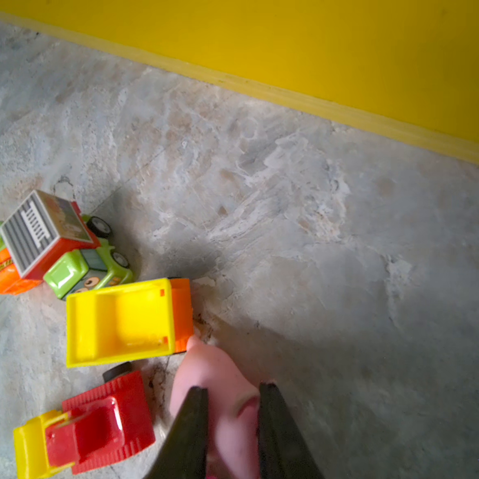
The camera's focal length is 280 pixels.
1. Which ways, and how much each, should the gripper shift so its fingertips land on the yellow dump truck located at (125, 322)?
left 4.1 cm; up 1.2 cm; forward 2.1 cm
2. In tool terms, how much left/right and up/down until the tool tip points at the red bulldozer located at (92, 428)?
left 5.1 cm; down 1.6 cm
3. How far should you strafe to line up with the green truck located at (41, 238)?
left 7.9 cm
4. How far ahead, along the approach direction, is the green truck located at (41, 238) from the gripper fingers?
about 4.1 cm
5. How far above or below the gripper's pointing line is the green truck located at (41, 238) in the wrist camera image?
up 3.8 cm
